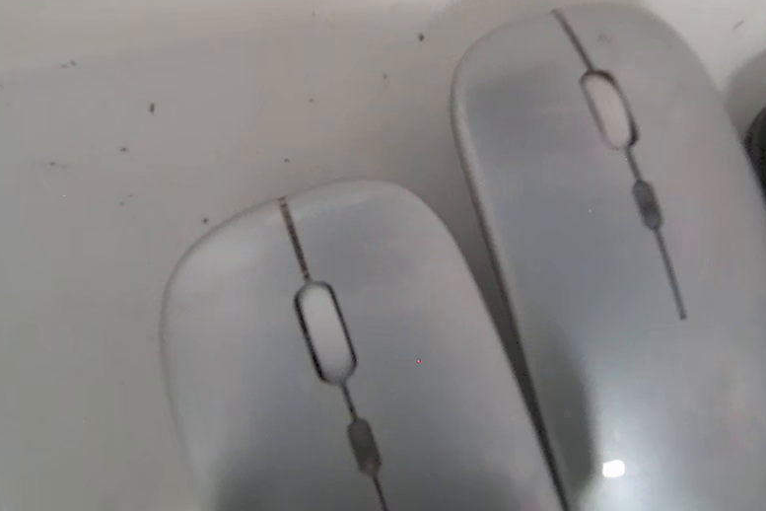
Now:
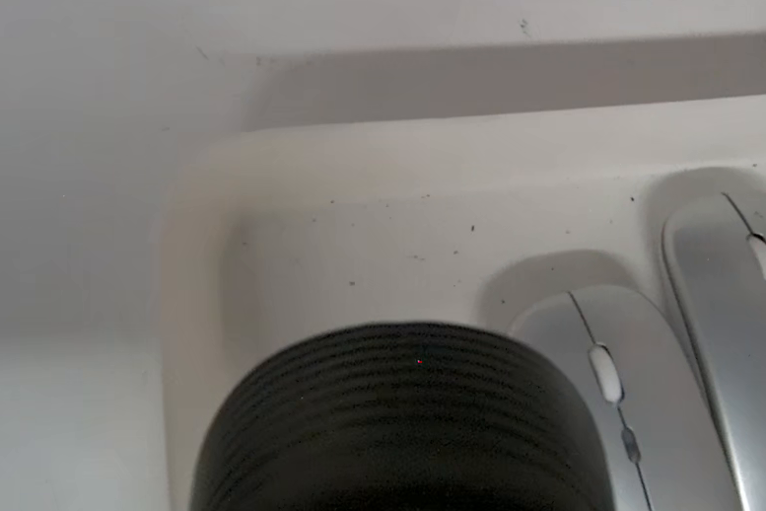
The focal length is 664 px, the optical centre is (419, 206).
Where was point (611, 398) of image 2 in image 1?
[332, 370]
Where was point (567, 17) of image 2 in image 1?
out of view
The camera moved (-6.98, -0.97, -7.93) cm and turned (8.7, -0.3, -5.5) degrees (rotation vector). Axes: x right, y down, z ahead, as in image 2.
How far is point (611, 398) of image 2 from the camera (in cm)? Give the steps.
Match in image 1: (332, 370)
Lens distortion: small, but non-square pixels can throw off triangulation
Estimated depth ≈ 18.6 cm
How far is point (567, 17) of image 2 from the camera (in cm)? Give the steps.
Match in image 1: out of view, so can't triangulate
Estimated depth ≈ 24.4 cm
